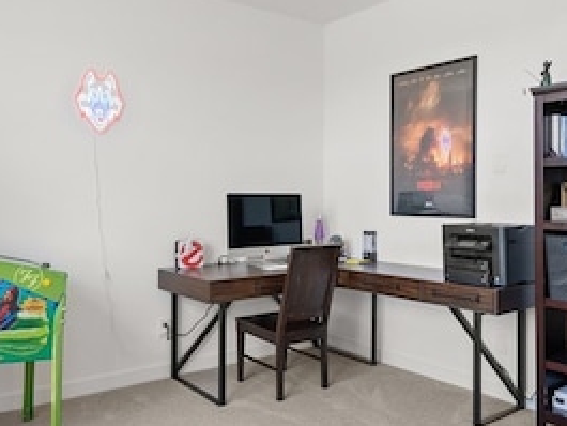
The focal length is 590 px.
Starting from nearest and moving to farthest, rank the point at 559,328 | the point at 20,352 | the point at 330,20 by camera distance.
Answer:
the point at 20,352 → the point at 559,328 → the point at 330,20

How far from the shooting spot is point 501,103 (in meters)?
3.65

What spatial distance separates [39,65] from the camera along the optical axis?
3557mm

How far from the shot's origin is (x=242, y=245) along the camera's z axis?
4.18m

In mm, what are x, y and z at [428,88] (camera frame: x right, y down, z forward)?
(1009, -856, 4088)

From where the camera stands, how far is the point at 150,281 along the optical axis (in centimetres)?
397

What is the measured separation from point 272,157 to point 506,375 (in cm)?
230

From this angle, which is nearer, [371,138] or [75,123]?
[75,123]

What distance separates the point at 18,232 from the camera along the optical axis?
3.47 m

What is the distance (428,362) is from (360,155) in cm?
165

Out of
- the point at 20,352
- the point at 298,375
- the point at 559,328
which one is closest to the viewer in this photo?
the point at 20,352

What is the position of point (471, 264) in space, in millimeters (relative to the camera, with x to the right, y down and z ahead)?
(1044, 288, 3251)

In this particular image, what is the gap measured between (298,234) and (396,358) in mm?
1163

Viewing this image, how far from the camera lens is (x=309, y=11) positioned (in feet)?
15.2

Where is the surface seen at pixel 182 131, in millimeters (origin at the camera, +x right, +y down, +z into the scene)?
(-706, -567, 4147)

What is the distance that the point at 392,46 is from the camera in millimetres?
4361

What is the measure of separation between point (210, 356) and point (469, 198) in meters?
2.12

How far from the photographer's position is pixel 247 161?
447cm

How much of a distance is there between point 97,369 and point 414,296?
6.66ft

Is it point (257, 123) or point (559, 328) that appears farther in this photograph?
point (257, 123)

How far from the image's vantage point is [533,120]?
3.16m

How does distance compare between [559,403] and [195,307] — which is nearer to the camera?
[559,403]

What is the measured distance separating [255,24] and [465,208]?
211 centimetres
